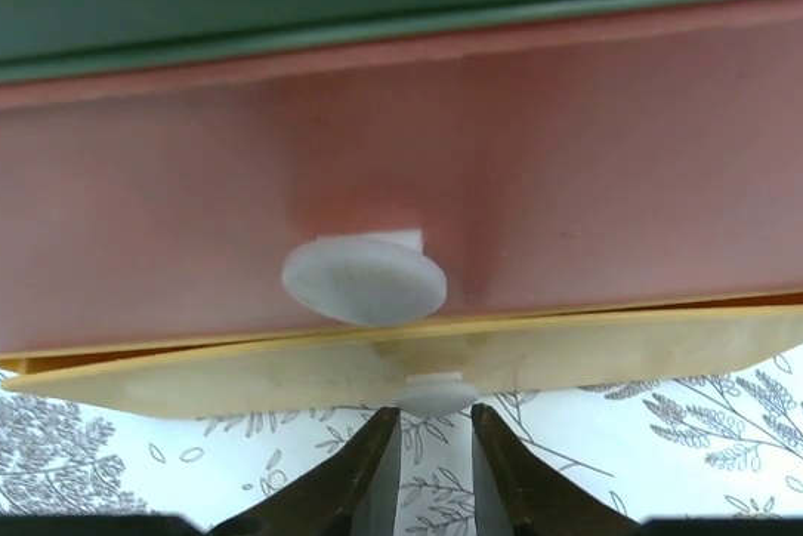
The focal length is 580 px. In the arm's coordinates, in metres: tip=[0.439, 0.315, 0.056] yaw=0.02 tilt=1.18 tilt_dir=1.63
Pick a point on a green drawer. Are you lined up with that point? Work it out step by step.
Green drawer: pixel (30, 31)
Spot straight below the gripper: (434, 420)
Error right in the picture ≈ -0.029 m
Error up in the picture ≈ 0.019 m
Picture right, in the arm's axes = (cos(yaw), sin(yaw)) = (cos(0.02), sin(0.02)) = (1.000, 0.020)
Picture up, in the arm's axes = (-sin(yaw), cos(yaw)) = (-0.020, 1.000)
Move = error right × picture right + error up × picture up = -0.029 × (1.000, 0.020) + 0.019 × (-0.020, 1.000) = (-0.029, 0.018) m
Target = tip + move = (0.439, 0.315) + (-0.029, 0.018) = (0.410, 0.333) m
Length of the move = √((-0.029)² + 0.018²) = 0.034 m
Lined up (within 0.02 m)? 0.034 ≥ 0.02, so no
